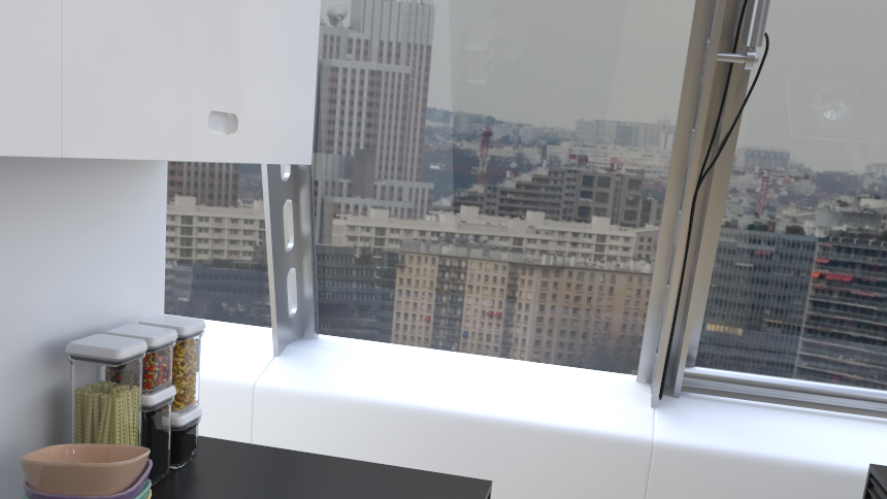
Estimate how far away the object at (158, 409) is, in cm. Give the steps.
Opposite edges: (155, 316), (155, 484)
Real size: about 34.5 cm
Size in pixels = 484 - 316 = 168 px
Focal length: about 910 px
Distance = focal length * real size / size in pixels = 910 * 34.5 / 168 = 186.9 cm
